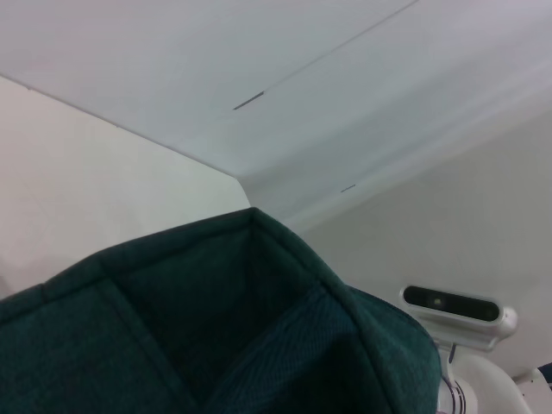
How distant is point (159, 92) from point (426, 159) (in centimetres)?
98.4

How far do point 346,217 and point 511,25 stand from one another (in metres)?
0.880

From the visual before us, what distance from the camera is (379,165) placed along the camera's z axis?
4.042 feet

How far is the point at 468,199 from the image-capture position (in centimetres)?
152.0

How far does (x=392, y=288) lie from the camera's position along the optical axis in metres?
1.568

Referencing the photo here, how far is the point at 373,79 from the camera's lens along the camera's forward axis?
2.446 feet

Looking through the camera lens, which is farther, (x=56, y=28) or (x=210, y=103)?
(x=210, y=103)

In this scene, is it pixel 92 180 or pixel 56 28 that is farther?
pixel 92 180

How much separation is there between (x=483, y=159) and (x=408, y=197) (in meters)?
0.230

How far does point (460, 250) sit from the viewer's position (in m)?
1.530

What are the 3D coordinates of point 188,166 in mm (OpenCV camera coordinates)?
(-114, -60, 723)

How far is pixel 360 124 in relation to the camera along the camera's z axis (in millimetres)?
907

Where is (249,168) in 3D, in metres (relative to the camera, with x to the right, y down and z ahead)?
(-0.036, -0.069, 0.892)

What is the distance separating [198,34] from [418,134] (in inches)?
29.03

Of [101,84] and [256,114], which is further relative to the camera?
[256,114]

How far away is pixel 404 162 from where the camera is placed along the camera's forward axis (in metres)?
1.319

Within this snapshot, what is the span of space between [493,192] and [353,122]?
0.802 m

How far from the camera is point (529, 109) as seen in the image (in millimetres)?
1333

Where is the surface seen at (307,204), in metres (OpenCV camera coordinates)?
(0.092, -0.011, 1.314)

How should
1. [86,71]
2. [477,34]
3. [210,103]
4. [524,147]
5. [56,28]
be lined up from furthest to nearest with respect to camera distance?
[524,147]
[477,34]
[210,103]
[86,71]
[56,28]

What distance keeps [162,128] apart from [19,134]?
22.4 cm

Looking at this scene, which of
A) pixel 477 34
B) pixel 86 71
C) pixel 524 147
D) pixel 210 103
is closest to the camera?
pixel 86 71

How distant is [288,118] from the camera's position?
75.6 cm
